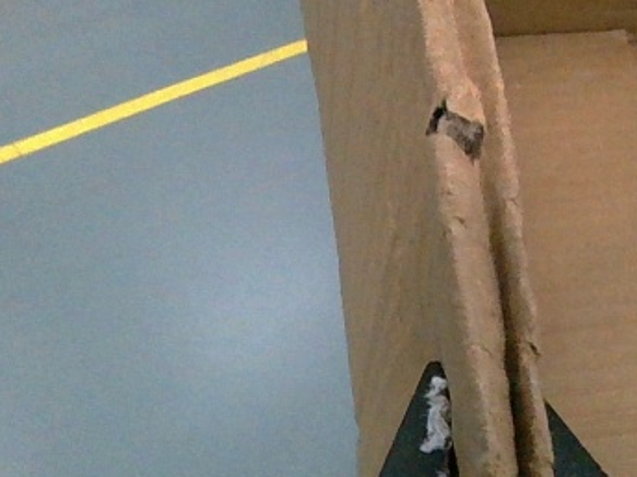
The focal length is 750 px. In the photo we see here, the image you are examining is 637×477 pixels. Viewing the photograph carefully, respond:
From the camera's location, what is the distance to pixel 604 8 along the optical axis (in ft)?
1.108

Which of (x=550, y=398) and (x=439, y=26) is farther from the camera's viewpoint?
(x=550, y=398)

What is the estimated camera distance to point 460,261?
0.257 feet

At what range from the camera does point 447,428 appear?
77 millimetres

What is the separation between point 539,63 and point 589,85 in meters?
0.026

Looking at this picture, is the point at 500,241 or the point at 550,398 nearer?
the point at 500,241

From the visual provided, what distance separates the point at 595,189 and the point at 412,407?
25.8cm

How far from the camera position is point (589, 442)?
254 mm

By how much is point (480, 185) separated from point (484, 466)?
0.102 feet

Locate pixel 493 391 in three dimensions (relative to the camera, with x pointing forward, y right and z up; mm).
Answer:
(73, 17, -15)

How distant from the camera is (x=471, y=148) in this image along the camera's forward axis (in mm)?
85

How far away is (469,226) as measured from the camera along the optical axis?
81mm

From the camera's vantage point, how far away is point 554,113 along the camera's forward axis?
1.079 feet

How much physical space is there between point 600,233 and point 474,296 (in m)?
0.244

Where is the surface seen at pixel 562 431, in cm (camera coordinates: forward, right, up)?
(7.5, 2.5, -2.0)

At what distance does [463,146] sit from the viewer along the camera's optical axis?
0.279 feet
